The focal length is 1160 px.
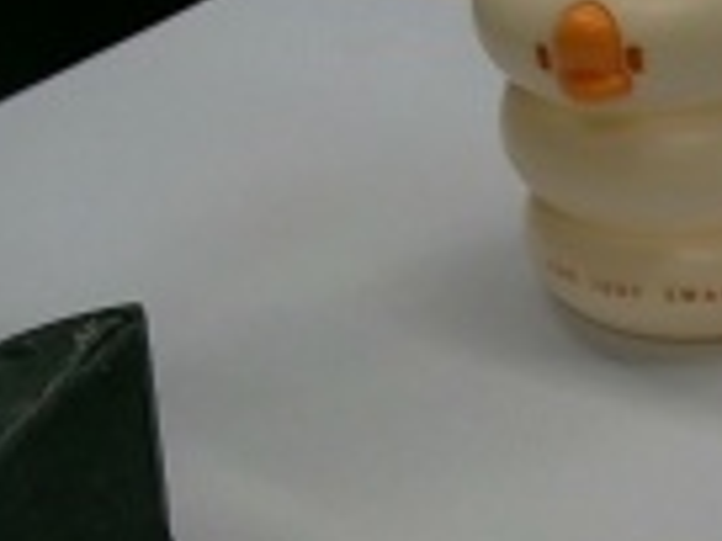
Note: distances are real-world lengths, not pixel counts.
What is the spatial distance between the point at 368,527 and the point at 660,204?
0.100 metres

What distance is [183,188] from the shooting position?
461 millimetres

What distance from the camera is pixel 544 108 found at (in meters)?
0.276

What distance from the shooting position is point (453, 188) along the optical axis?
0.400 meters

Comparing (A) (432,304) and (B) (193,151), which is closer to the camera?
(A) (432,304)

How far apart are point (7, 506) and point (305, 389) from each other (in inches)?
9.68

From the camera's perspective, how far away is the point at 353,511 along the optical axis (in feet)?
0.896

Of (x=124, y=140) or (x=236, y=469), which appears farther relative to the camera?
(x=124, y=140)

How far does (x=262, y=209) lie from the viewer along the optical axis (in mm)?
427

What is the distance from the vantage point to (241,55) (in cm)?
58.1

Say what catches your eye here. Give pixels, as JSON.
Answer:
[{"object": "cream stacked-ring cup", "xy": [692, 98]}]

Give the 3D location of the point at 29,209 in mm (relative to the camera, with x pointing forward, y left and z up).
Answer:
(484, 127, 24)

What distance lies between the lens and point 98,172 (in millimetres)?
498

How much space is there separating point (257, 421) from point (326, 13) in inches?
13.43

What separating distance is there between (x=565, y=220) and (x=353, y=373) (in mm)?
74

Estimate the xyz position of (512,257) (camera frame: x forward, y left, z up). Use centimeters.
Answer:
(35.0, -4.7, 0.4)

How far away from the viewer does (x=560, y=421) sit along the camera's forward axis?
0.278 m
